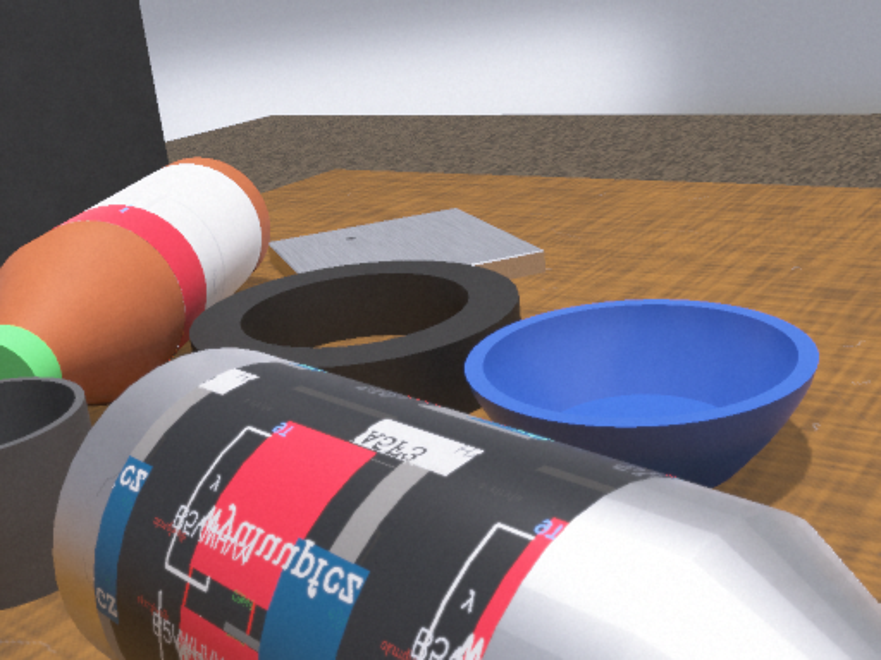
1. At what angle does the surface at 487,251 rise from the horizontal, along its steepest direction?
1°
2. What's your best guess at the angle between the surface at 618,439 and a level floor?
70°
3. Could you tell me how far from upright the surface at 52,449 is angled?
0°
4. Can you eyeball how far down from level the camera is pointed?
19°
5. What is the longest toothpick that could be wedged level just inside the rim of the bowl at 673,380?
80 millimeters
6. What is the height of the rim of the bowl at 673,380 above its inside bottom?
23 millimeters
